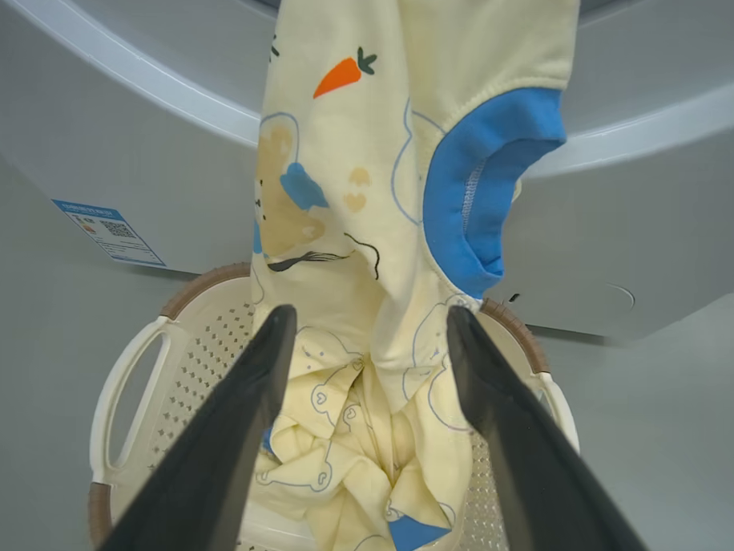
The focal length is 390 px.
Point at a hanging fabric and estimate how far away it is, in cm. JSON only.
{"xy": [354, 221], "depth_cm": 20.4}
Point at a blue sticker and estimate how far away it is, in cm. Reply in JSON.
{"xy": [110, 233], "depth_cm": 38.6}
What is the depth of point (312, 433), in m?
0.340
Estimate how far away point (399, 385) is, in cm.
29.9
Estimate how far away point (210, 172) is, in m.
0.278
